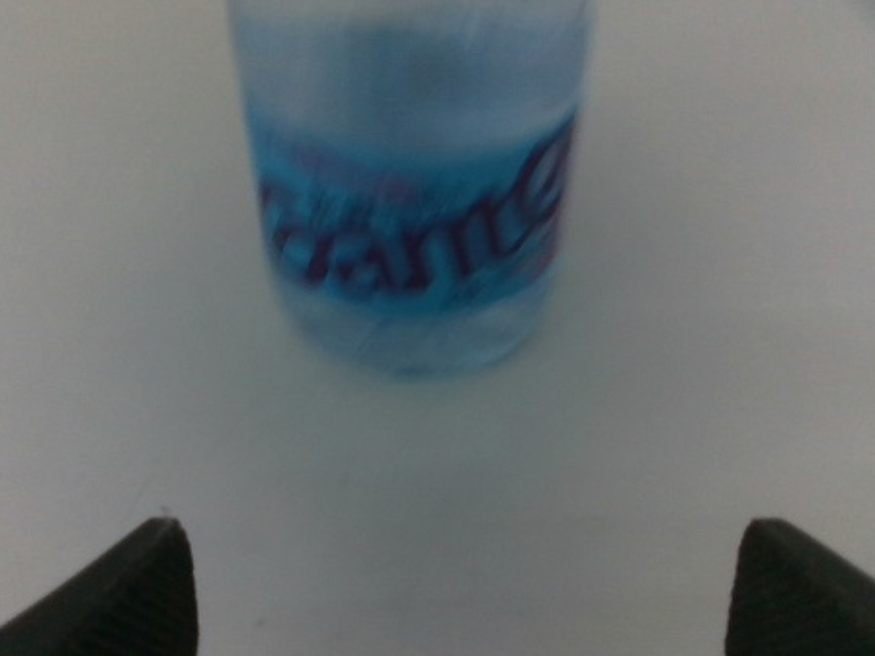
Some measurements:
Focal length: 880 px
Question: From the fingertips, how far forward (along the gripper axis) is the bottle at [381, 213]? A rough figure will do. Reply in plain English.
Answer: Along the tool axis, the bottle at [381, 213] sits beyond the tool tip by 6 centimetres.

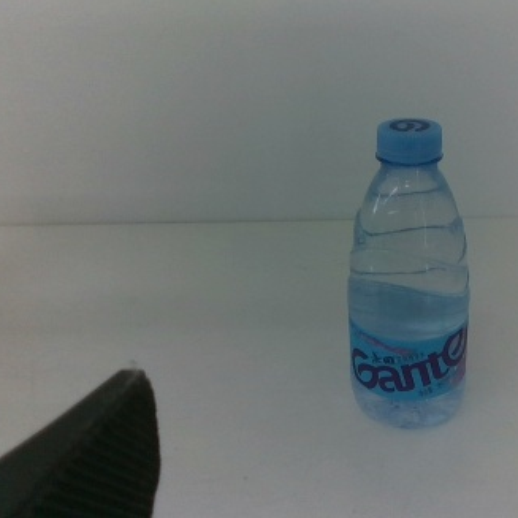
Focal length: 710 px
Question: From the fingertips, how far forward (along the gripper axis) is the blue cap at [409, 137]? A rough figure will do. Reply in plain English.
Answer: Along the tool axis, the blue cap at [409, 137] sits beyond the tool tip by 23 centimetres.

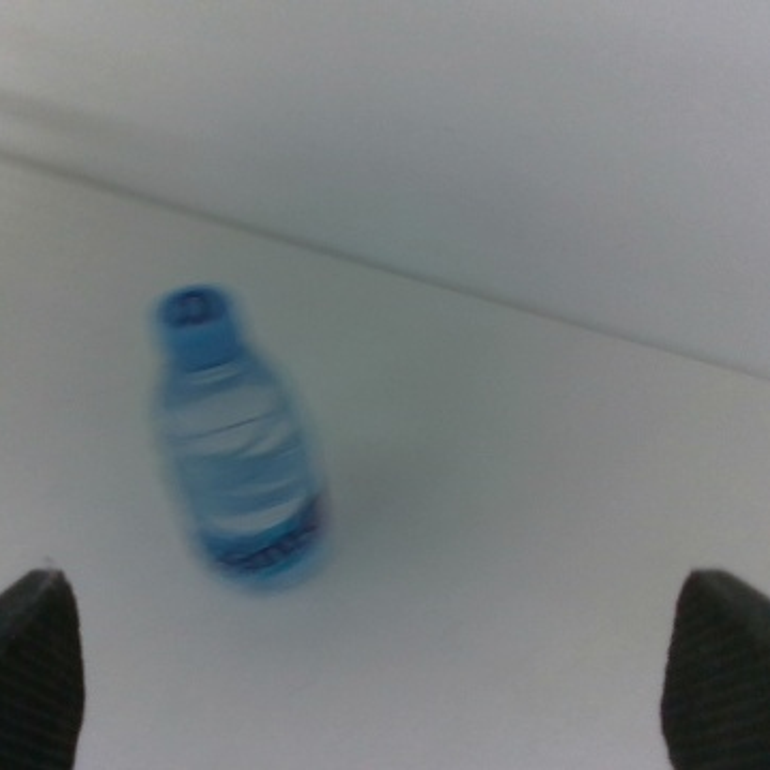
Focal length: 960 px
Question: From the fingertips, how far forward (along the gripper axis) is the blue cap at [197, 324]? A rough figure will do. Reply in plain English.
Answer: Along the tool axis, the blue cap at [197, 324] sits beyond the tool tip by 23 centimetres.

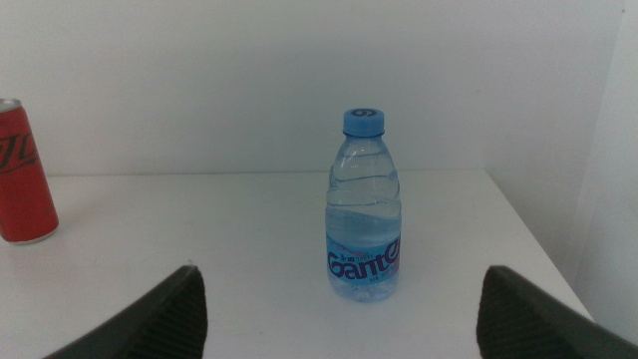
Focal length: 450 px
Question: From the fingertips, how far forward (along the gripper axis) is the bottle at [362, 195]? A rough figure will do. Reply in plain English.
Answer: Along the tool axis, the bottle at [362, 195] sits beyond the tool tip by 23 centimetres.

